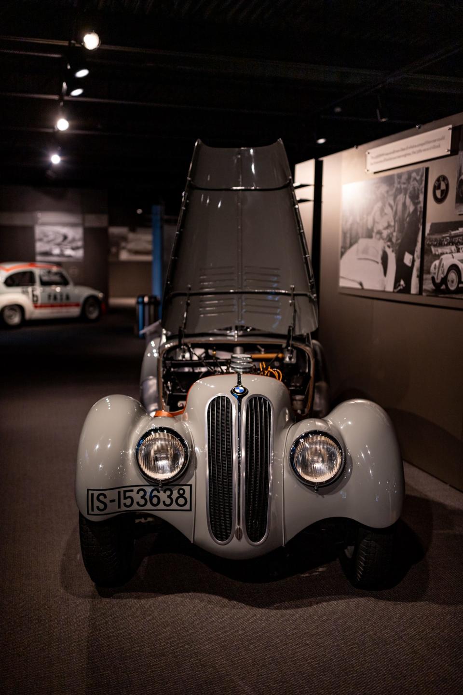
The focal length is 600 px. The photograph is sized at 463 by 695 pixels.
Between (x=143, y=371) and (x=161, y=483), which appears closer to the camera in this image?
(x=161, y=483)

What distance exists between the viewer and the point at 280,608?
298cm

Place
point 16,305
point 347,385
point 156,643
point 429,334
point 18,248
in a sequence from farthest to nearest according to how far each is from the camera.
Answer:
point 18,248 > point 16,305 > point 347,385 > point 429,334 > point 156,643

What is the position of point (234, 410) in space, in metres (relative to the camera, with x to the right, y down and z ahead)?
(0.01, 0.32, 3.07)

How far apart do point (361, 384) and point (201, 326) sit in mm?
2255

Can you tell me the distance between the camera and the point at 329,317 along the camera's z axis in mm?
6805

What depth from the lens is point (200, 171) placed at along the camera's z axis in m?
4.54

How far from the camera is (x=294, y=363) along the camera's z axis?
432cm

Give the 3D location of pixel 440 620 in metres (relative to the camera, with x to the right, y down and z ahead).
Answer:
(1.01, 1.32, 2.89)

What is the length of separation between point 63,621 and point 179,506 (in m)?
0.78

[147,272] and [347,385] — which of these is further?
[147,272]

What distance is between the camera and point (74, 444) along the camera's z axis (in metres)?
5.68

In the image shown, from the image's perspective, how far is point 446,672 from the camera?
2.51 meters

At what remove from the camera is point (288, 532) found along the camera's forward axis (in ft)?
9.66

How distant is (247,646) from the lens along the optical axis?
2.68 metres

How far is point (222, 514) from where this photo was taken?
296 centimetres

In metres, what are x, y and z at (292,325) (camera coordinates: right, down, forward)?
(0.46, -0.17, 4.43)

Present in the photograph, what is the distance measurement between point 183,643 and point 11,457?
3162 millimetres

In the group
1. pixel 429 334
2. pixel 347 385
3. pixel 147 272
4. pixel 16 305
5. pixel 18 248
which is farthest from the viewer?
pixel 147 272

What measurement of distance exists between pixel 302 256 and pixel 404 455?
2157 millimetres

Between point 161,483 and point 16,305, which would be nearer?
point 161,483

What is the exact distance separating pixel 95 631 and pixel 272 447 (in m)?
1.20

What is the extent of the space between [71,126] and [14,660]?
34.7ft
